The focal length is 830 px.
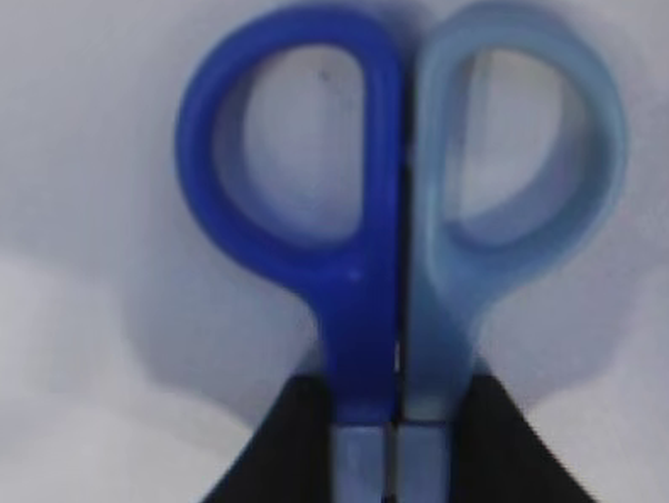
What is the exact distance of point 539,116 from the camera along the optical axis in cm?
9.8

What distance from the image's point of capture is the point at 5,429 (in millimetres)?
125

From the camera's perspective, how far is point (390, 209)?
0.099 metres

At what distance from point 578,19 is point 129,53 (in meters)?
0.051

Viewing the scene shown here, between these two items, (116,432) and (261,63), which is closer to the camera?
(261,63)

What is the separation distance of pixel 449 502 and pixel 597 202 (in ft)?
0.152

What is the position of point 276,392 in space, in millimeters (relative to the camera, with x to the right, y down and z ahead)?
(-8, 20, 119)

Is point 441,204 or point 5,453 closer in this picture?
point 441,204

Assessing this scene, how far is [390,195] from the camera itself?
0.098 m

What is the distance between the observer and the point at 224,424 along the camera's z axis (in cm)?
12.3

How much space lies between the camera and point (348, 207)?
0.342 feet

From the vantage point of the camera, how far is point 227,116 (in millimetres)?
100

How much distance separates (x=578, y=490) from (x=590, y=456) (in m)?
0.039

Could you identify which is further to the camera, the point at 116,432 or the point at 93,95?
the point at 116,432

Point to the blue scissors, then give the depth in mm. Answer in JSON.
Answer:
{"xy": [395, 241], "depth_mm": 100}

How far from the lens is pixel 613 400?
118mm

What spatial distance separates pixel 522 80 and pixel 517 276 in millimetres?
25

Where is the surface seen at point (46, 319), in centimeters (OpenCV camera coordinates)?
(-3.8, 0.9, 11.5)
